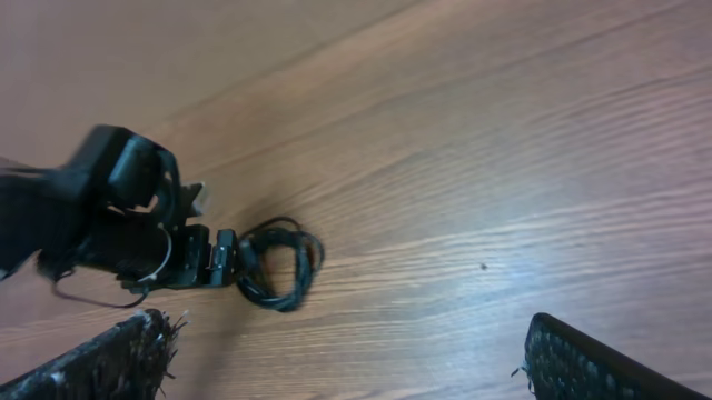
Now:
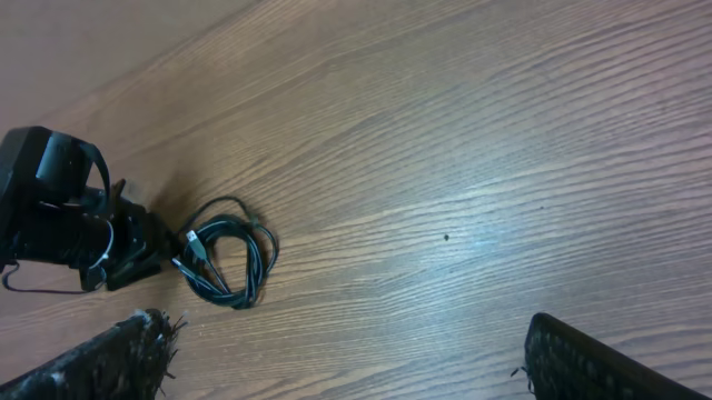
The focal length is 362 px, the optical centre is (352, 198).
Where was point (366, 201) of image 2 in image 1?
[408, 229]
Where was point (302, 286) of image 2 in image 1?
[341, 304]
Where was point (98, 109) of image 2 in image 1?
[169, 133]
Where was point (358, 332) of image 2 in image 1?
[394, 353]
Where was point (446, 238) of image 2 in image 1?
[484, 268]
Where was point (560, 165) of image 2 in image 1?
[597, 205]
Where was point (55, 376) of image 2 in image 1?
on the gripper
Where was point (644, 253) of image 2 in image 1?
[685, 296]
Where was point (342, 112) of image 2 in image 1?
[390, 147]
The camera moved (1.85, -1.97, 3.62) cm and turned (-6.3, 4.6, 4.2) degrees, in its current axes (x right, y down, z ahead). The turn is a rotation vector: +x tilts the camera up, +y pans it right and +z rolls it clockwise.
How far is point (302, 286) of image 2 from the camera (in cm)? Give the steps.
Match in image 1: (341, 304)
Lens distortion: small
Corrected for the turn = (341, 304) rotated by (6.3, -4.6, -4.2) degrees = (319, 264)
Disparity in y = 264 − 286 = -22 px
Pixels from centre = 264 − 198 = 66 px
Depth = (focal length × move down − pixels from centre × move ahead) ÷ disparity = (362 × (-1.97) − 66 × 3.62) ÷ (-22) = (-713.14 − 238.92) ÷ (-22) = -952.06 ÷ (-22) = 43.3 cm
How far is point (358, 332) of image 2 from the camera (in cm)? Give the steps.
Match in image 1: (394, 353)
Lens distortion: small
Corrected for the turn = (394, 353) rotated by (6.3, -4.6, -4.2) degrees = (373, 305)
Disparity in y = 305 − 332 = -27 px
Pixels from centre = 305 − 198 = 107 px
Depth = (focal length × move down − pixels from centre × move ahead) ÷ disparity = (362 × (-1.97) − 107 × 3.62) ÷ (-27) = (-713.14 − 387.34) ÷ (-27) = -1100.48 ÷ (-27) = 40.8 cm
